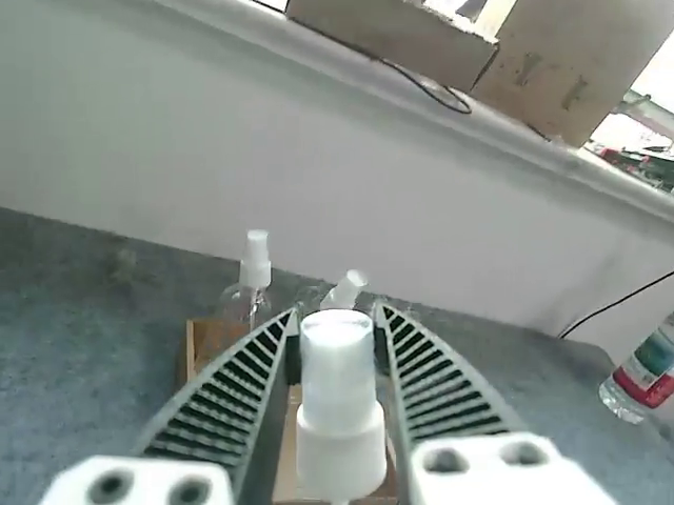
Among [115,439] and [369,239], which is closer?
[115,439]

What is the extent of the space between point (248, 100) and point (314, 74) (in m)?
0.07

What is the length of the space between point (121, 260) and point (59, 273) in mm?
58

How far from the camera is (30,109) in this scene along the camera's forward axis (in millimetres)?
415

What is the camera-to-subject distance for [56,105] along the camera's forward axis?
418 mm

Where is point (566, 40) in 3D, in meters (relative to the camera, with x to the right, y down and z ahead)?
(0.220, -0.203, 0.458)

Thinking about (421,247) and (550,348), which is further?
(550,348)

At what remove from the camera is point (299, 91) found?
448mm

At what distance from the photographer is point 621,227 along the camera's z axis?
2.055 feet

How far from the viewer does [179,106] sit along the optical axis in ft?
1.44

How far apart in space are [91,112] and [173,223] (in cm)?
13.0

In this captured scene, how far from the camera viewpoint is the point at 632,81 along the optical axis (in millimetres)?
490

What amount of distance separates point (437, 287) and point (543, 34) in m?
0.31

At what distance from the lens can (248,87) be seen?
0.44 m

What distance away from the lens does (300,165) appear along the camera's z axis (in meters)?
0.49

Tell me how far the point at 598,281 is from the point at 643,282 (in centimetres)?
8.1

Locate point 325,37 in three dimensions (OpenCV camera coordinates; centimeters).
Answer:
(-0.9, -18.0, 39.9)

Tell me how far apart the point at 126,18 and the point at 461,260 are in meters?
0.44

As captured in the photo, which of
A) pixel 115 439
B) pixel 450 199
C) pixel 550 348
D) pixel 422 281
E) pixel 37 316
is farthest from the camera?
pixel 550 348

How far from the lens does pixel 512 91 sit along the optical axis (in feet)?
1.57

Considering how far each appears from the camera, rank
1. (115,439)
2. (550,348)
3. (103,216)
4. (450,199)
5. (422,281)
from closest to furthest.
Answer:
(115,439)
(103,216)
(450,199)
(422,281)
(550,348)

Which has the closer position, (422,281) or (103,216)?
(103,216)

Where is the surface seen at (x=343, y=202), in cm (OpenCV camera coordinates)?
(0.8, -5.5, 52.7)
